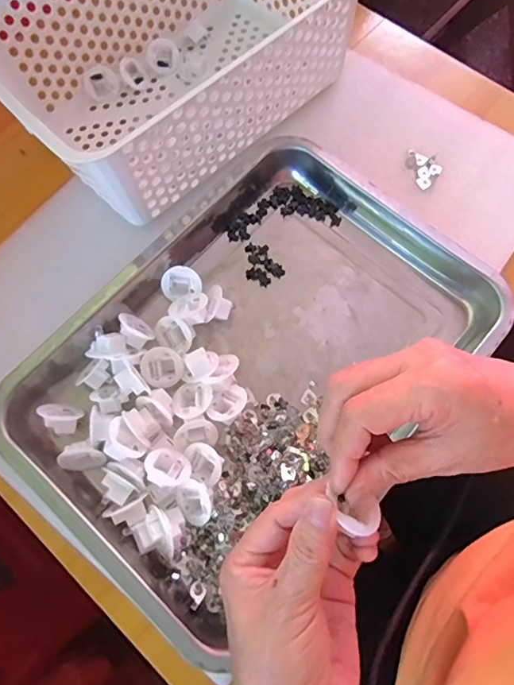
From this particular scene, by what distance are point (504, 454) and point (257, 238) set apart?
0.298 metres

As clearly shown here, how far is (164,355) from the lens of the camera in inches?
15.94

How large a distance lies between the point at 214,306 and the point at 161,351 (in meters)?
0.060

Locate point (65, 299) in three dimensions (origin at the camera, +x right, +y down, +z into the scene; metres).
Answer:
(-0.191, -0.044, 0.483)

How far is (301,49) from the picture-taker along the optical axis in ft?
1.352

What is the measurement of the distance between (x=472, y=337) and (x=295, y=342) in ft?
0.514

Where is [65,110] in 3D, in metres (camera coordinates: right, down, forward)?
(-0.209, -0.256, 0.517)

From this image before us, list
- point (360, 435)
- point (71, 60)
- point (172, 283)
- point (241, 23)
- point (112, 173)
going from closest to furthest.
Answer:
point (360, 435) < point (112, 173) < point (172, 283) < point (71, 60) < point (241, 23)

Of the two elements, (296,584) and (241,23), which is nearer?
(296,584)

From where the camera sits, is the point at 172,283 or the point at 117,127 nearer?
the point at 172,283

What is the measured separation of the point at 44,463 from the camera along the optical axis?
0.385 meters

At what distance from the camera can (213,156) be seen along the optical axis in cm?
45.0

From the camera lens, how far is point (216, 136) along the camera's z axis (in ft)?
1.399

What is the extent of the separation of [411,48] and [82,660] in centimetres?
93.3

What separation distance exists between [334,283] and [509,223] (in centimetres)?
18.3

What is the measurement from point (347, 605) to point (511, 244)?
34.8 centimetres

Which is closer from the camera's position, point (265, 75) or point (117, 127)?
point (265, 75)

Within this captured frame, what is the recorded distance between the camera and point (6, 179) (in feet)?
1.965

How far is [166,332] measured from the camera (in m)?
0.421

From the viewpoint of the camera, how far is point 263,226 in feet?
1.507

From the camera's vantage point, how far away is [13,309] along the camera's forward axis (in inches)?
18.49

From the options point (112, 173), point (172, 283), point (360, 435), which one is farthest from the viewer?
point (172, 283)

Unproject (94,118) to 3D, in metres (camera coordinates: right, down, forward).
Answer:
(-0.178, -0.248, 0.517)
